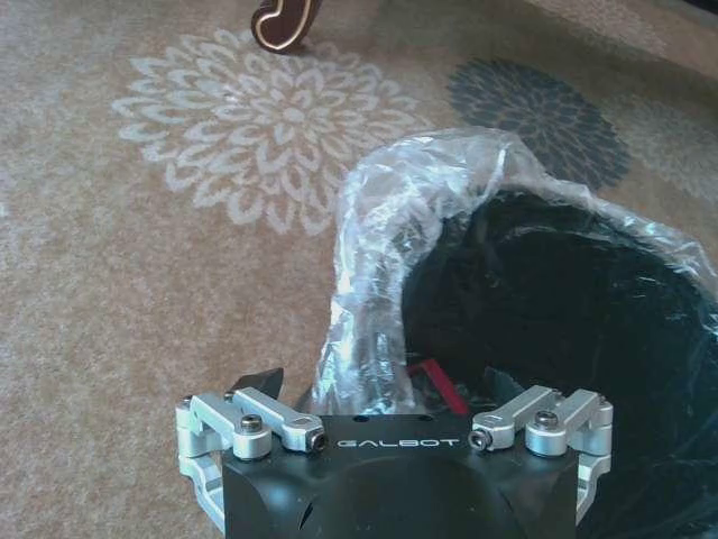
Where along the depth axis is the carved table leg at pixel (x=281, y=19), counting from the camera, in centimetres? About 67.7 centimetres.
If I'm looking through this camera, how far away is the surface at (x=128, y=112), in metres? About 0.558 metres.
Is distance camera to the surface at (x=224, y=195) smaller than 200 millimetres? No.
